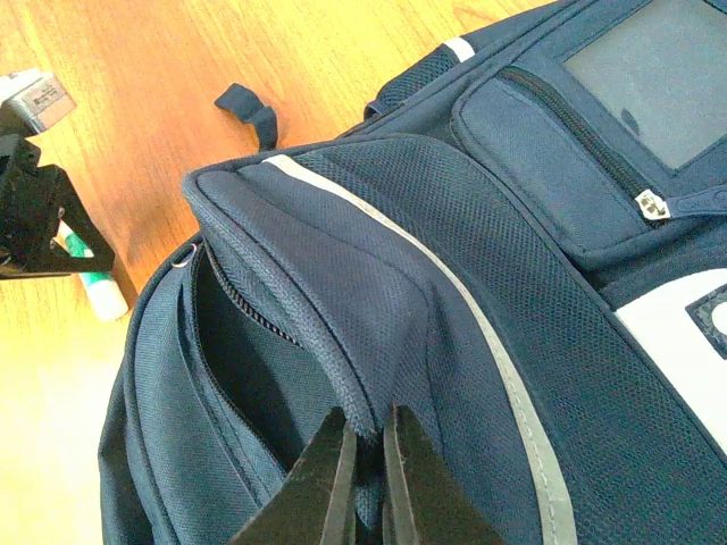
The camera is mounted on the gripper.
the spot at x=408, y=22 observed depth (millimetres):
369
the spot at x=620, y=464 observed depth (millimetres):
178
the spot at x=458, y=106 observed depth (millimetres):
265
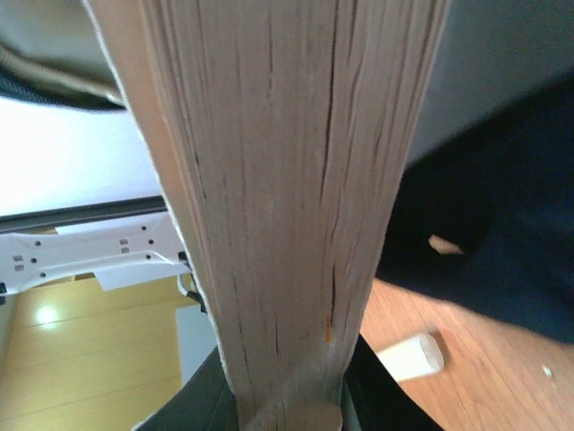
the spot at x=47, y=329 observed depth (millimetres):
2682
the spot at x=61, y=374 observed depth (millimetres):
2499
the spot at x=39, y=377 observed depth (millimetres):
2463
